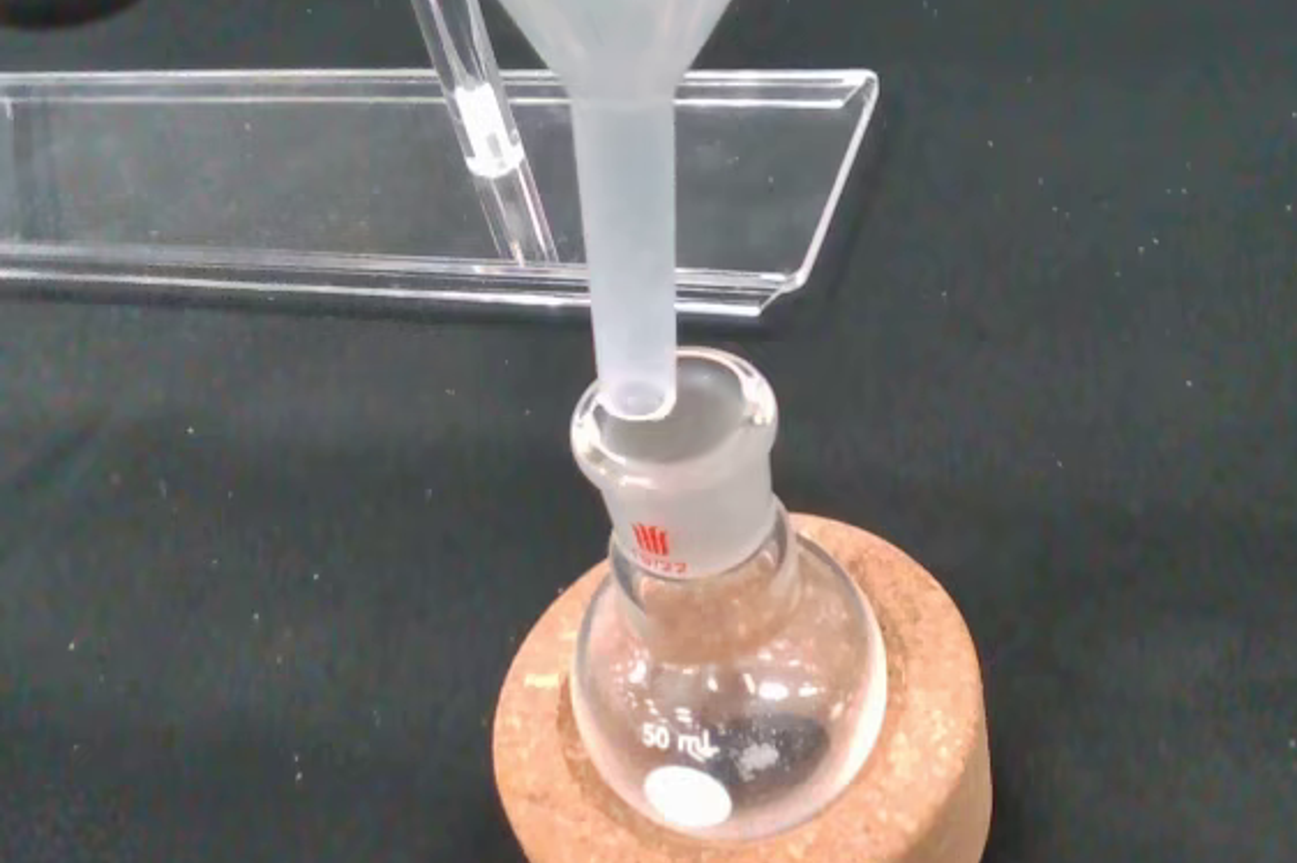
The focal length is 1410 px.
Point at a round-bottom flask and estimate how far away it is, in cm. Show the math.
Location: (730, 661)
Opposite edges: (575, 657), (823, 551)
Apparent span = √((823 − 575)² + (657 − 551)²) = 270 px
True span ≈ 4.0 cm
Distance = focal length × true span ÷ apparent span = 1410 × 4.0 ÷ 270 = 20.9 cm
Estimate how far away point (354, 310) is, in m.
0.36
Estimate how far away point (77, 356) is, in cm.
37.0
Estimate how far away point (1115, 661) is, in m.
0.25
